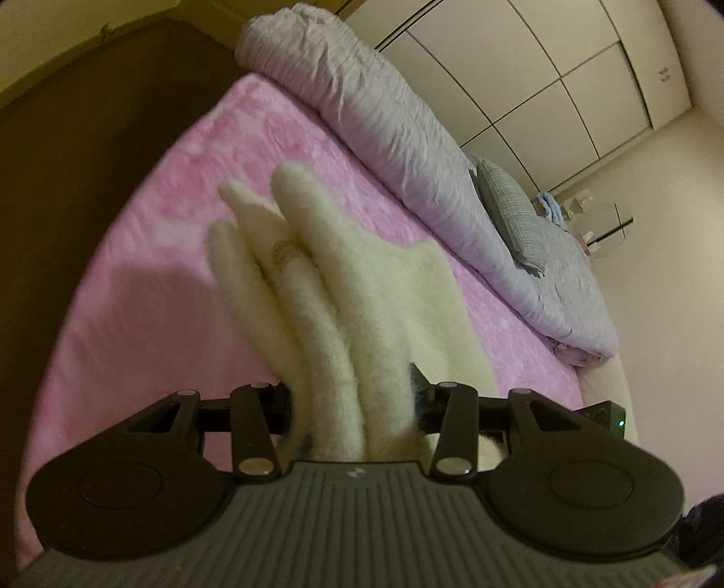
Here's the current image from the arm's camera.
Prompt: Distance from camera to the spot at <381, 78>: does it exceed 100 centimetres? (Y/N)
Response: N

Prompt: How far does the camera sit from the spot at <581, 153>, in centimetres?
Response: 203.9 centimetres

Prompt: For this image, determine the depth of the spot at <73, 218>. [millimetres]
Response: 708 millimetres

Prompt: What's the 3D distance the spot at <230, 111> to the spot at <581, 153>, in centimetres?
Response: 260.9 centimetres

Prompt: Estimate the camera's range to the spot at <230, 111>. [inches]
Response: 19.1 inches

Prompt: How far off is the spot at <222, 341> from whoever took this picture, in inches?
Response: 12.4 inches

